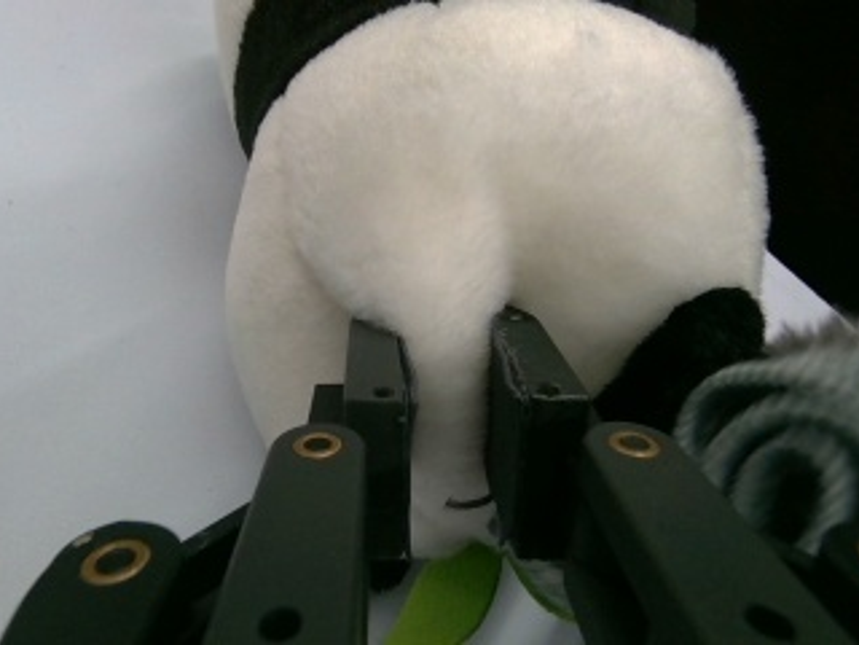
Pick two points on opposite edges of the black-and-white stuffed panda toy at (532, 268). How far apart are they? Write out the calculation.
Physical size ~ 10.4 cm
Edges: (230, 282), (761, 259)
Size in the image = sqrt((761 - 230)**2 + (282 - 259)**2) = 531 px
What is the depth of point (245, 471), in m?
0.166
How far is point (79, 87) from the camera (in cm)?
21.3
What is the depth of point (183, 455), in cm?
16.0
